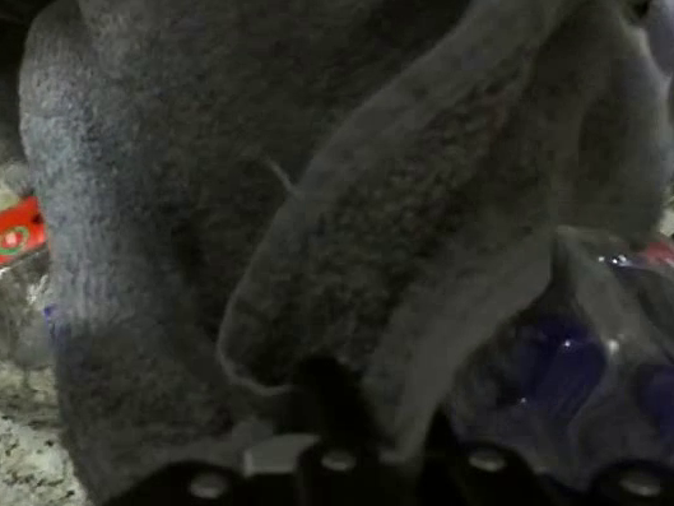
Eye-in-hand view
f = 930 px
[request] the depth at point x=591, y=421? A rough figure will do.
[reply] 34 centimetres
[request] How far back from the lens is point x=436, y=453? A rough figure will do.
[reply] 14 centimetres
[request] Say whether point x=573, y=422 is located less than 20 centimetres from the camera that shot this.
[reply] Nope
